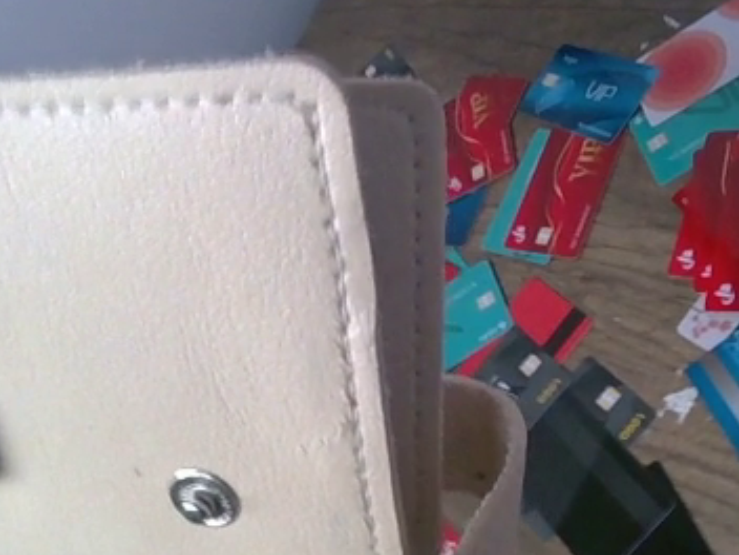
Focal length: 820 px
I'd like to know the width of the red circle at 691,64.
[1] 0.116 metres [2] 0.065 metres [3] 0.036 metres [4] 0.209 metres
3
Need depth of the red circle at 691,64 from the camera.
[1] 0.723 metres [2] 1.134 metres [3] 0.294 metres [4] 0.461 metres
4
